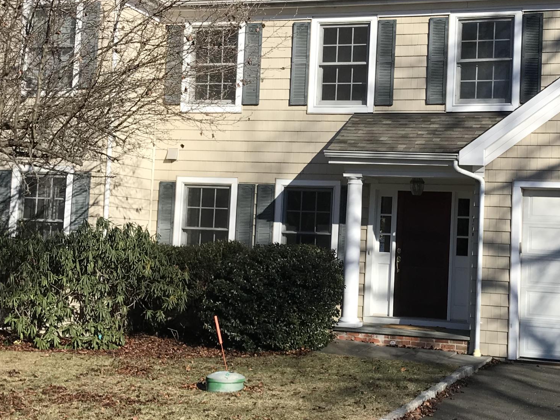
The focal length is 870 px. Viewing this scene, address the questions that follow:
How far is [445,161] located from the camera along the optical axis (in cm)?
1208

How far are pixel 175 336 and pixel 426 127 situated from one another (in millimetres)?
4888

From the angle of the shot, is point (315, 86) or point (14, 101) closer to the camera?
point (14, 101)

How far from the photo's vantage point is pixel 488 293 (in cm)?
1169

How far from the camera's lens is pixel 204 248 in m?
12.8

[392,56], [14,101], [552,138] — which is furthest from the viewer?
[392,56]

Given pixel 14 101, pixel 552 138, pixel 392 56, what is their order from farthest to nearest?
pixel 392 56 → pixel 552 138 → pixel 14 101

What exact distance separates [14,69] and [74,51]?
1192mm

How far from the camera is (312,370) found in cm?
1049

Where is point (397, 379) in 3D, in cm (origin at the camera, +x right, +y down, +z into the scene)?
(135, 195, 991)

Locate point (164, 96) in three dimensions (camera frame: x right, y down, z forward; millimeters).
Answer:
(-1412, -1412, 10968)

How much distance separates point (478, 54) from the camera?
1357 centimetres

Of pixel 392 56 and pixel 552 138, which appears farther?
pixel 392 56

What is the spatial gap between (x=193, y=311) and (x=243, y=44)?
4.67 m

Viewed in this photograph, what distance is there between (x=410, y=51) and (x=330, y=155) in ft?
8.06

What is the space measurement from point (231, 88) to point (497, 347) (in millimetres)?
6320

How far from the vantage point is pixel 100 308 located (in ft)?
40.3

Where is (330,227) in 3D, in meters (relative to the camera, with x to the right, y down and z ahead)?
(0.82, 0.29, 14.02)

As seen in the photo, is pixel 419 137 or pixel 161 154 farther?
pixel 161 154

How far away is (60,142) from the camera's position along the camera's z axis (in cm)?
964

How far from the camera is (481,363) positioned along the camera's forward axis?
36.5 feet

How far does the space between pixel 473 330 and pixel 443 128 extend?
320 centimetres

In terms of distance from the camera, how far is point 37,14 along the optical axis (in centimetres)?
1050
